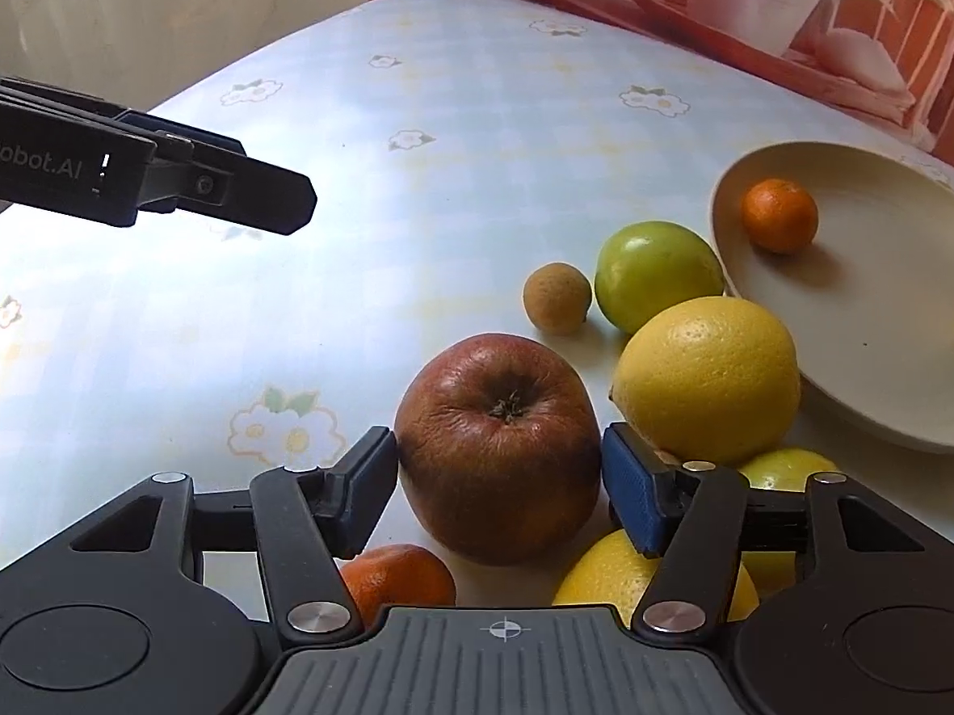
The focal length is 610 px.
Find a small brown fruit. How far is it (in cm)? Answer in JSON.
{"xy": [556, 298], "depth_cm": 22.9}
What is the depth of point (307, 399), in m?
0.22
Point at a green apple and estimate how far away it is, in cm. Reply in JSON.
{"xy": [653, 262], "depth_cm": 21.3}
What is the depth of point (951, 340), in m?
0.23
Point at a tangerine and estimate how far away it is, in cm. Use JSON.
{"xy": [397, 583], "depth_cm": 13.7}
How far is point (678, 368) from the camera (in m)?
0.17
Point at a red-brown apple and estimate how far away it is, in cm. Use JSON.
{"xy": [498, 447], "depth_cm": 12.6}
